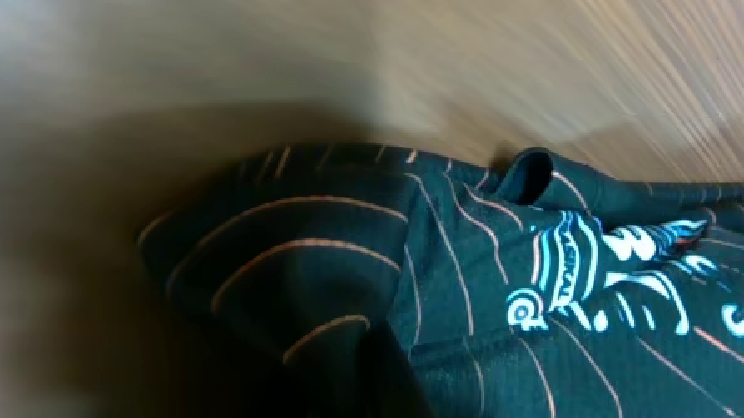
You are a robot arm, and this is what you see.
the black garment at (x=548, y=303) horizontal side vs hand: right
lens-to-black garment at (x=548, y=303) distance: 121 millimeters
